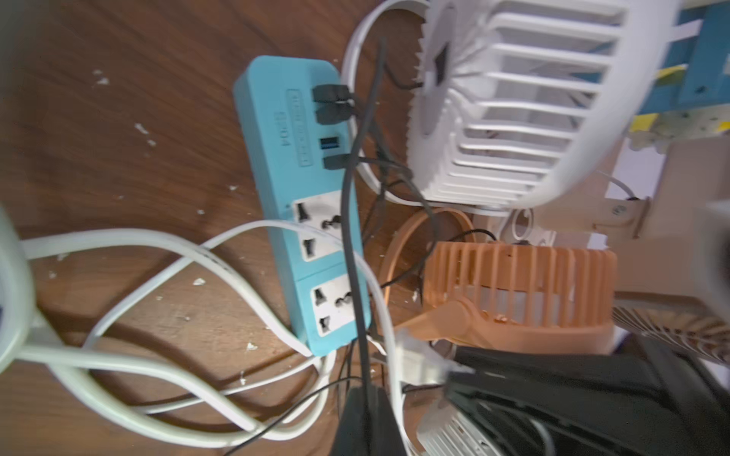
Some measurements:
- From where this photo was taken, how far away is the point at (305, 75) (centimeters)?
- About 13.4cm
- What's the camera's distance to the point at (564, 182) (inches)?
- About 4.7in
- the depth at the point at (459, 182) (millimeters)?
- About 135mm
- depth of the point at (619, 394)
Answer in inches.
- About 4.0in
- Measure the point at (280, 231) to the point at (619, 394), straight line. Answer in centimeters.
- About 16.9cm
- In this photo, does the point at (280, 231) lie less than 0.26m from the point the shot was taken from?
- Yep
